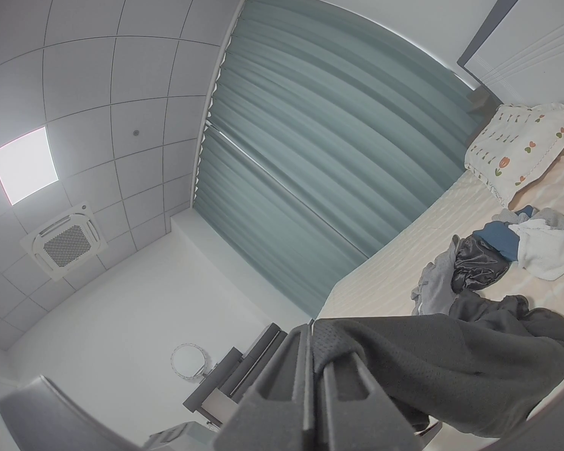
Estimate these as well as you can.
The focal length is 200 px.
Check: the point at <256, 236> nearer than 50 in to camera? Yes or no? No
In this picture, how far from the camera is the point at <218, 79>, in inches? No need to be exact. Around 76 in
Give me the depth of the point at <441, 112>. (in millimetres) Around 985 mm
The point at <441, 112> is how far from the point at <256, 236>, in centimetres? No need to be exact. Around 250 cm
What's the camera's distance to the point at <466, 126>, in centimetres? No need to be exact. Around 92 cm
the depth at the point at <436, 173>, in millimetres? Around 1188 mm
